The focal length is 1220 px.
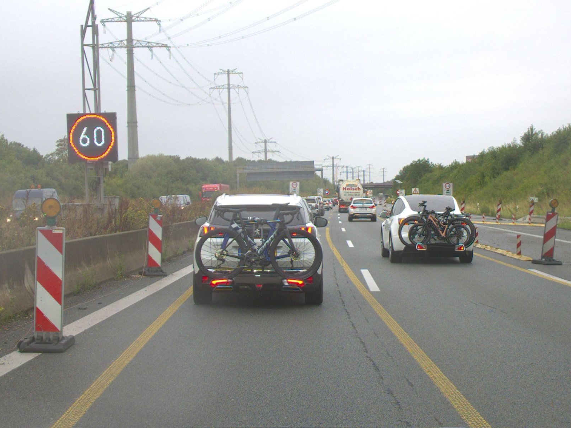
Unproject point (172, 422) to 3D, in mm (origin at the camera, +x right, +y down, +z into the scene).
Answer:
(-768, 1404, 8287)

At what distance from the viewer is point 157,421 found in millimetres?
8334

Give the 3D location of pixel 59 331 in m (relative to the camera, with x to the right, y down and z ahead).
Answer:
(-2.24, 1.16, 12.10)

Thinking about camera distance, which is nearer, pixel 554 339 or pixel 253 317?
pixel 554 339

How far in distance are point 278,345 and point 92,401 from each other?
3.78 m

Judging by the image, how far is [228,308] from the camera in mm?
16176

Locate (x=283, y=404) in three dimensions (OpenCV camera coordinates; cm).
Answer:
(-1, 141, 909)

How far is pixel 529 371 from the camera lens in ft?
35.5

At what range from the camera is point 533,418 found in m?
8.56

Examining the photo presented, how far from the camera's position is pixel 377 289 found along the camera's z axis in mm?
20376

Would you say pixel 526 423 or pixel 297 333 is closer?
pixel 526 423

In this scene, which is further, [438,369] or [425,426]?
[438,369]

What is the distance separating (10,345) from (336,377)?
3.65 metres

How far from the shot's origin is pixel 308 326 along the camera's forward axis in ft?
47.5

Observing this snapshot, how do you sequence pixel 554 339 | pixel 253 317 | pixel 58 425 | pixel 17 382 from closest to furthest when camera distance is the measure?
pixel 58 425
pixel 17 382
pixel 554 339
pixel 253 317

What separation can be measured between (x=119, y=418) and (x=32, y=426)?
63 cm

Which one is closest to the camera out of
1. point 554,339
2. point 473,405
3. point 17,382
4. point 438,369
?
point 473,405

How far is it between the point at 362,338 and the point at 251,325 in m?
1.71

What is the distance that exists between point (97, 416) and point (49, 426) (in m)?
0.53

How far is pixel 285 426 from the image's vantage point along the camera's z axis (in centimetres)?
812

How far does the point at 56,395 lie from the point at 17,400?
35 centimetres

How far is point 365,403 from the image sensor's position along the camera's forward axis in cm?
927

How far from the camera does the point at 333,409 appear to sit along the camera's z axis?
8.75m
